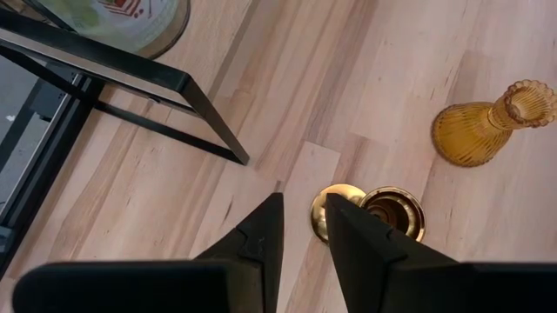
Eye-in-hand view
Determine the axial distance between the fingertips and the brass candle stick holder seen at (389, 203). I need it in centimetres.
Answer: Roughly 2.7 centimetres ahead of the tips.
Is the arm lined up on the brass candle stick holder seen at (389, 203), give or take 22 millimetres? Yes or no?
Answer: no
